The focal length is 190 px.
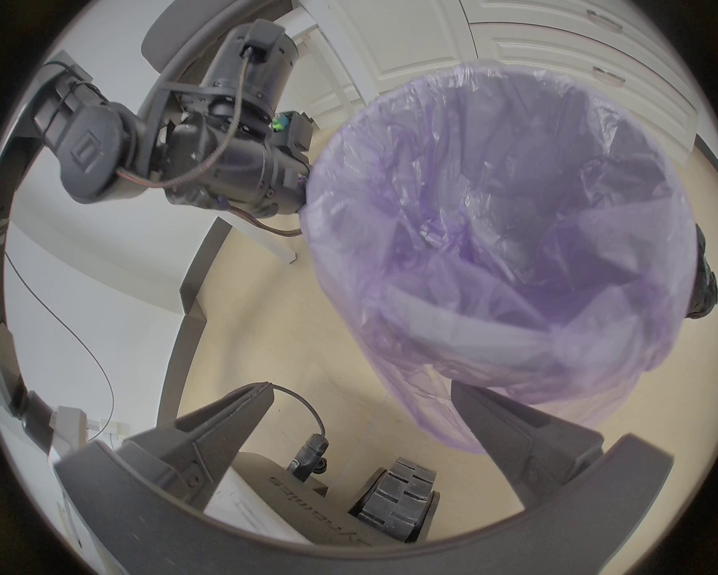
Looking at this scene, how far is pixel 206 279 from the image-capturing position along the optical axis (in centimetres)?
78.7

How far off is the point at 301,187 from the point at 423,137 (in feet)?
0.398

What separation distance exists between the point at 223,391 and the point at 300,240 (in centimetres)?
49.2

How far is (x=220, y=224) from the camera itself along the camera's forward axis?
802 millimetres

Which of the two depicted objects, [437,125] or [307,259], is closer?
[437,125]

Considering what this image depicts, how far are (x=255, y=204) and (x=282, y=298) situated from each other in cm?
36.6

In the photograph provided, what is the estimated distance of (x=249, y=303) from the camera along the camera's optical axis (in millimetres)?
521

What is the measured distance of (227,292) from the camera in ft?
2.030

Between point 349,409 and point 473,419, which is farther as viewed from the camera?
point 349,409

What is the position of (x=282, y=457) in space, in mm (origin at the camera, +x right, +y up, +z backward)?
(-151, -339, -295)

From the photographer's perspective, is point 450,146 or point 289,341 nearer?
point 450,146

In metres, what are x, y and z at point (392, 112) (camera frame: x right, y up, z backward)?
(0.030, 0.154, -0.132)

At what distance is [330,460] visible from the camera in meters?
0.256

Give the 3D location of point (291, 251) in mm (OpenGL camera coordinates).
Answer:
(-170, 93, -478)

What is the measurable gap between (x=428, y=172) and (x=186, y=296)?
3.351ft

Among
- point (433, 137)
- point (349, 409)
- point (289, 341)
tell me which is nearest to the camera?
point (433, 137)

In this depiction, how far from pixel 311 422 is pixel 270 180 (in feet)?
1.204

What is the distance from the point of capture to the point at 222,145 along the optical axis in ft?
0.251

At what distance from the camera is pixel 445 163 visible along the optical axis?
0.524 feet

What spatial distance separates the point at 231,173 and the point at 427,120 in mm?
162

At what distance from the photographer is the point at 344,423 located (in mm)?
274

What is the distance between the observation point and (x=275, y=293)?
0.474 meters

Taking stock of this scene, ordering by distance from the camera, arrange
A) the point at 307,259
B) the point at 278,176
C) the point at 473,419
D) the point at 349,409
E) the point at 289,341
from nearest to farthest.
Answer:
the point at 473,419, the point at 278,176, the point at 349,409, the point at 289,341, the point at 307,259
